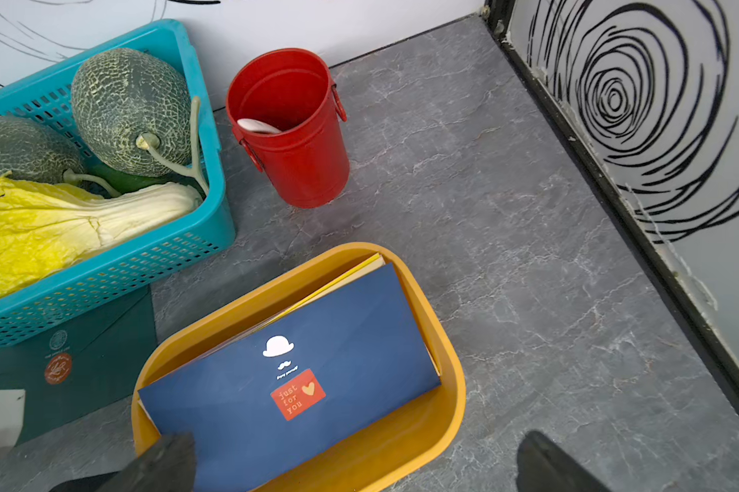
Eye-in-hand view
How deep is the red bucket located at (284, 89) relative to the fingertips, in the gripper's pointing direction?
I'd say 0.316 m.
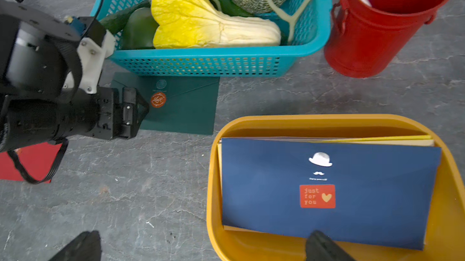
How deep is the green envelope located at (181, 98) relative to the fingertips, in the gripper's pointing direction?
I'd say 0.299 m.
